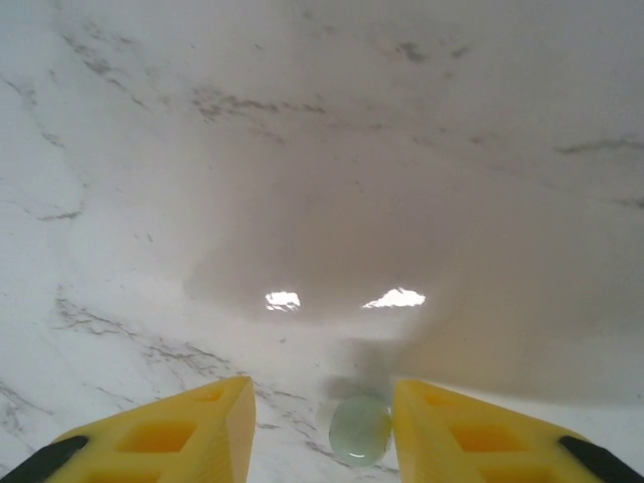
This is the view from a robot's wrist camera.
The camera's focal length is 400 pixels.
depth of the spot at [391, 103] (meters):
0.07
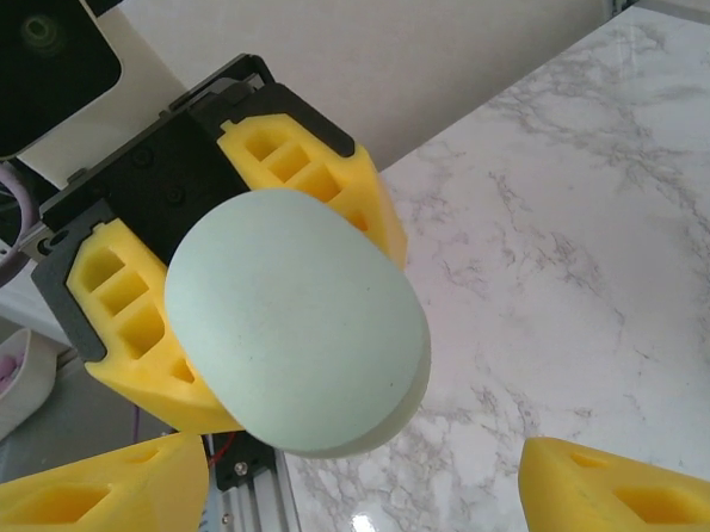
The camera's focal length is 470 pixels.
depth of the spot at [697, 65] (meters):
0.56
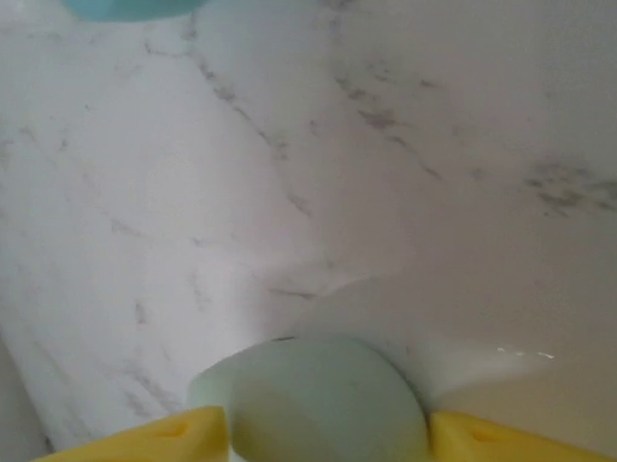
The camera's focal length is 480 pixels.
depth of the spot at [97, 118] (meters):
0.16
